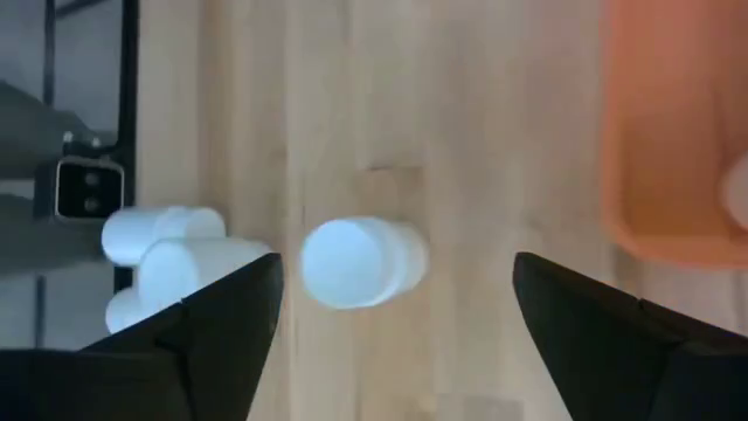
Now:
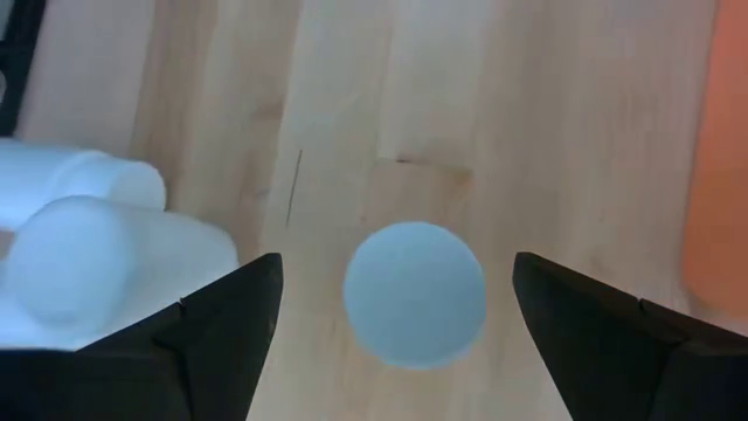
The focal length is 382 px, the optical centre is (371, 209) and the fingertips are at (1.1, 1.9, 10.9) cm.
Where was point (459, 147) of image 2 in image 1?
[412, 150]
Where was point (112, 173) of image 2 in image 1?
[187, 219]
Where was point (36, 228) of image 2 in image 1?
[147, 262]
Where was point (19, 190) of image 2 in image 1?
[138, 240]
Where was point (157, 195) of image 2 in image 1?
[218, 228]
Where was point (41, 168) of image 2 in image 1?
[145, 224]
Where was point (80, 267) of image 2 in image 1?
[173, 281]
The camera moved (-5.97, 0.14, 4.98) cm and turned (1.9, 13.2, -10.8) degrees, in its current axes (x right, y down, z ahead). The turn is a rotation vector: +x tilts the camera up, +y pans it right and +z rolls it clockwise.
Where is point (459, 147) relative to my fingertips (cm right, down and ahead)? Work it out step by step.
Match in image 1: (412, 150)
Lens distortion: small
Without the rotation = (412, 150) rotated by (-1.9, -13.2, 10.8) degrees = (333, 163)
Parallax in x = 333 - 459 = -126 px
Pixels from centre = 333 - 371 = -38 px
Depth = (focal length * move right - pixels from centre * move ahead) / parallax = (382 * (-5.97) - (-38) * 4.98) / (-126) = (-2280.54 - (-189.24)) / (-126) = -2091.3 / (-126) = 16.6 cm
Right of the camera = (x - centre x) * depth / focal length = (459 - 371) * 16.6 / 382 = 3.8 cm
Down from the camera = (y - centre y) * depth / focal length = (147 - 209) * 16.6 / 382 = -2.7 cm
Offset = (right, down, depth) - fingertips = (3.8, -2.7, 16.6) - (1.1, 1.9, 10.9) = (2.7, -4.6, 5.7) cm
Would closing now pinch that exact spot? no
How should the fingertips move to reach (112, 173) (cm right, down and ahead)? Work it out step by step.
Match in image 1: (187, 219)
Lens distortion: small
Without the rotation = (187, 219) rotated by (-1.9, -13.2, 10.8) degrees = (64, 185)
Parallax in x = 64 - 112 = -48 px
Pixels from centre = 64 - 371 = -307 px
Depth = (focal length * move right - pixels from centre * move ahead) / parallax = (382 * (-5.97) - (-307) * 4.98) / (-48) = (-2280.54 - (-1528.86)) / (-48) = -751.68 / (-48) = 15.7 cm
Right of the camera = (x - centre x) * depth / focal length = (112 - 371) * 15.7 / 382 = -10.6 cm
Down from the camera = (y - centre y) * depth / focal length = (173 - 209) * 15.7 / 382 = -1.5 cm
Offset = (right, down, depth) - fingertips = (-10.6, -1.5, 15.7) - (1.1, 1.9, 10.9) = (-11.7, -3.4, 4.8) cm
Would closing now pinch that exact spot? no
